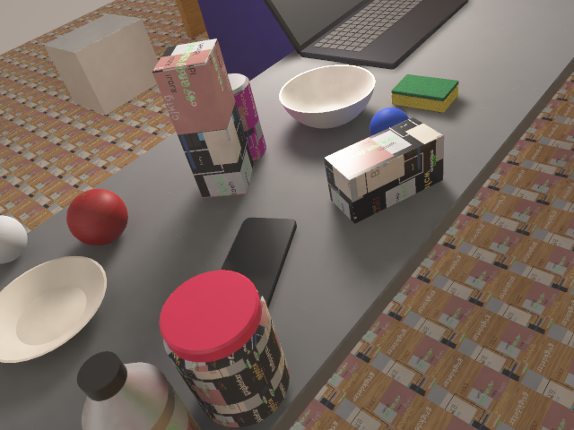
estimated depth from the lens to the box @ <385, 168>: 564 mm
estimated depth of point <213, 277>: 405 mm
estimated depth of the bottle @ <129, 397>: 329 mm
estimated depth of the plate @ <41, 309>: 580 mm
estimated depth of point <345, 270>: 540 mm
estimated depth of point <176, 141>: 831 mm
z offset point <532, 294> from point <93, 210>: 807 mm
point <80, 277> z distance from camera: 601 mm
